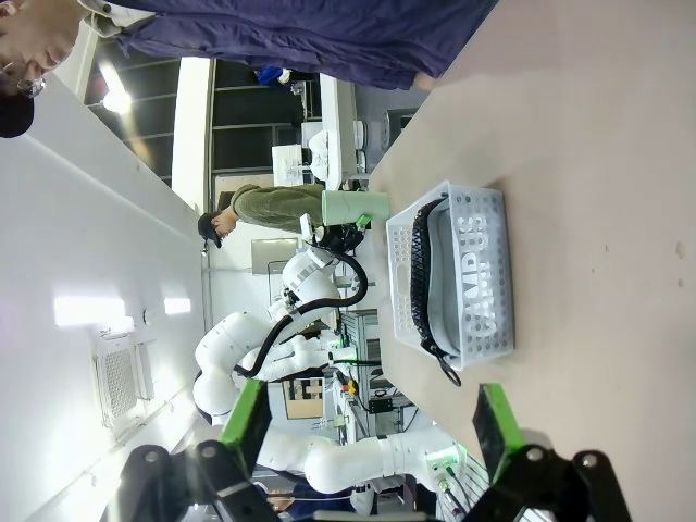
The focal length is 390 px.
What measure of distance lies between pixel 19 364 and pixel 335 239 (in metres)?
1.92

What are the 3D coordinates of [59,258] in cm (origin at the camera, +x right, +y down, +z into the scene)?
(-187.2, -6.9, 205.7)

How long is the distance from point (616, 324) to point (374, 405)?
2151mm

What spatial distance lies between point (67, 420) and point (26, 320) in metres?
0.72

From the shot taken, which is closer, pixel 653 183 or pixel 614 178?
pixel 653 183

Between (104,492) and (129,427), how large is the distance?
731mm

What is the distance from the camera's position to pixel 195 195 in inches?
204.97

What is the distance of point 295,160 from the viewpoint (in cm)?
411.6

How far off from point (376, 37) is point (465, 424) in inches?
23.68

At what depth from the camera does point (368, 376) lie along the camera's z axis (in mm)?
2309

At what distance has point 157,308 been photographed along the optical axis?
3.73 metres

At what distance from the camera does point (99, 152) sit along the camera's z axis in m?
2.54

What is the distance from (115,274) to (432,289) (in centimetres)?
315.5

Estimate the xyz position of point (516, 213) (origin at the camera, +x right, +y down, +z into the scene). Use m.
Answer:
(0.187, -0.062, 0.410)

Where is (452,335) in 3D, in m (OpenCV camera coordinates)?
(0.119, 0.076, 0.436)

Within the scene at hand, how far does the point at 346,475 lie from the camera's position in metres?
0.83

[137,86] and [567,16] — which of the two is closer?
[567,16]

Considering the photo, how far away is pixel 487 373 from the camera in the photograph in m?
0.50

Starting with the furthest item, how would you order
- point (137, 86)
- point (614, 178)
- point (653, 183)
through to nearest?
point (137, 86), point (614, 178), point (653, 183)

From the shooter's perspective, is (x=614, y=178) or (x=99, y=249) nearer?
(x=614, y=178)

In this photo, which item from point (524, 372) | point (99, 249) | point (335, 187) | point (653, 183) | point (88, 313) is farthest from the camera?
point (99, 249)

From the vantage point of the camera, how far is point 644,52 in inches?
7.66

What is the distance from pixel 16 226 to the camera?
1.61m
